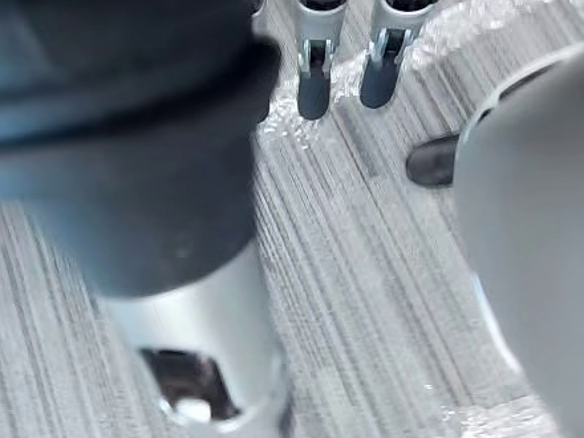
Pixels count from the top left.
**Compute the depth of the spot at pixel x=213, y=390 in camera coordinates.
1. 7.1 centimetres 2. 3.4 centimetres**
1

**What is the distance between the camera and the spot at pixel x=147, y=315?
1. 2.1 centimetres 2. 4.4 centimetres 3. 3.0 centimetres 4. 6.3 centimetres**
4

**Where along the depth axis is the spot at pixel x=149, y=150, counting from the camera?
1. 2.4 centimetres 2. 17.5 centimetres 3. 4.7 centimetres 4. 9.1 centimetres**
3

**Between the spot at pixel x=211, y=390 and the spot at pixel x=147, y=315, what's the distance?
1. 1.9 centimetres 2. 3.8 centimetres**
1

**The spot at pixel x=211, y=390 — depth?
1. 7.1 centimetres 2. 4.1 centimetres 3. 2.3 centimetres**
1

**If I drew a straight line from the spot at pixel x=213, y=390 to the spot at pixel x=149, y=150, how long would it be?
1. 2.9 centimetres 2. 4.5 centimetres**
2

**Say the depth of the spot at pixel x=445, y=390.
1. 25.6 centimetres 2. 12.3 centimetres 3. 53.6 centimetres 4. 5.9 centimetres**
3

